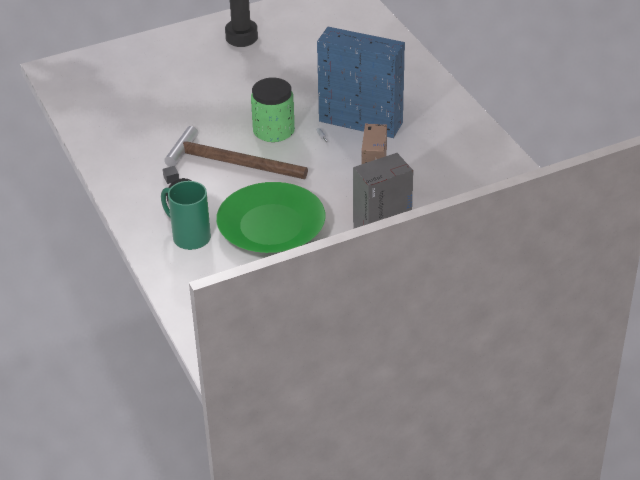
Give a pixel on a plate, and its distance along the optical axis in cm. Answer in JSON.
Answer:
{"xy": [270, 217], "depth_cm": 270.6}

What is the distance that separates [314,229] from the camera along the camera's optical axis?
2656mm

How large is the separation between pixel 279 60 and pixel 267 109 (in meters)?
0.319

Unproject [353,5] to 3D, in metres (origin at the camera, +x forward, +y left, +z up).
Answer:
(3.284, -0.079, 0.553)

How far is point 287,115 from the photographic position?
2856 millimetres

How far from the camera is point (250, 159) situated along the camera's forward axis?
2812 mm

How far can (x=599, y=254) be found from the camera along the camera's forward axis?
99.44 inches

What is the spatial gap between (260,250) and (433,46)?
189.4cm

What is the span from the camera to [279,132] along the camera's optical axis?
287.1 cm

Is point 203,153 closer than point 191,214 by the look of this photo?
No

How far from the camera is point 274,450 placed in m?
2.460

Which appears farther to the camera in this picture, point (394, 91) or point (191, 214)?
point (394, 91)

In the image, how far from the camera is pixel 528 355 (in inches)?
103.15

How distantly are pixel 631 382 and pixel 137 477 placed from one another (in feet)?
3.820

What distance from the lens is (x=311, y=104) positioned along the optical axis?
9.810 feet

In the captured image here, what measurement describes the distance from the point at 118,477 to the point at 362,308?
3.276ft

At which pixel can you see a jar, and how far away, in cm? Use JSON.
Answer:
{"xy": [272, 110], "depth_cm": 283.1}

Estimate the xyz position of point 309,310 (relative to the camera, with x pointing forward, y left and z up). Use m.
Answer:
(2.277, 0.017, -0.115)

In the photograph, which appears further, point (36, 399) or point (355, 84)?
point (36, 399)
